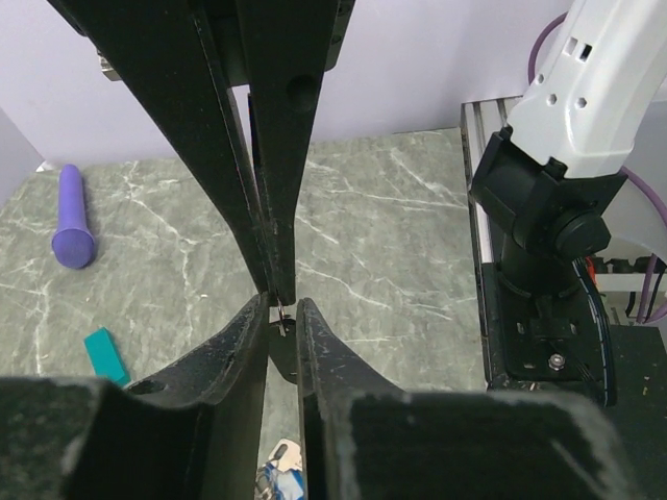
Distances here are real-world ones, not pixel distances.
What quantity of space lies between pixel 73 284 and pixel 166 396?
1.815ft

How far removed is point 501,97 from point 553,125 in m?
0.359

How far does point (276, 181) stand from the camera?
119 mm

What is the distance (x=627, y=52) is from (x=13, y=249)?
0.716 metres

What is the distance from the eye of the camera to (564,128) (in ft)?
0.907

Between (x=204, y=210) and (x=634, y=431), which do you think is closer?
(x=634, y=431)

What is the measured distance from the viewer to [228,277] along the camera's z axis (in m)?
0.494

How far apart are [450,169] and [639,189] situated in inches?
7.31

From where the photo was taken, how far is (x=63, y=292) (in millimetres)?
529

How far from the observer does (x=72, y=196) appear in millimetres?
609

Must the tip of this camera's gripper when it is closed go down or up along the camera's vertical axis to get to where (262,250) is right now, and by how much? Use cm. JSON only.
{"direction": "up", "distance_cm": 1.8}

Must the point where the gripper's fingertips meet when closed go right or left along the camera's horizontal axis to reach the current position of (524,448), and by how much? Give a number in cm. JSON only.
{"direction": "right", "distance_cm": 3.0}

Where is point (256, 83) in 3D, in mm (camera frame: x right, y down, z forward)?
(-17, -36, 96)

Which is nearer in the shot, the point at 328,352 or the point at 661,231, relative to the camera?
the point at 328,352

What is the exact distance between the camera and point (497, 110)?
596 millimetres

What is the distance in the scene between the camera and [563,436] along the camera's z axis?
0.033 meters

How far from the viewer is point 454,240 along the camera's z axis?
47.0 cm

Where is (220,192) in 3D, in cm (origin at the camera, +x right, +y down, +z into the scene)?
(-3.0, -1.5, 11.7)

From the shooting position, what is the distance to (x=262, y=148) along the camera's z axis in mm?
110

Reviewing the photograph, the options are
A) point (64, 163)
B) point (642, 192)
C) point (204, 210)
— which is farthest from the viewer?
point (64, 163)

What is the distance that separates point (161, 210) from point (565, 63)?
0.497 m

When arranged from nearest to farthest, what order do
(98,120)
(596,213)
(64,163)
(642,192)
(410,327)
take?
(596,213) < (410,327) < (642,192) < (98,120) < (64,163)

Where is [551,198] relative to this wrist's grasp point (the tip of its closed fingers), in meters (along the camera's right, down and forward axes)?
(0.155, -0.051, 0.146)

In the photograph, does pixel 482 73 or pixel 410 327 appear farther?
pixel 482 73

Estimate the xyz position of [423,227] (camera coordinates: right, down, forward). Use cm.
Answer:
(9.5, -2.4, 49.0)

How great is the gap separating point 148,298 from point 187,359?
0.445m

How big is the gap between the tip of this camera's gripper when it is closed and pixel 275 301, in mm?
7
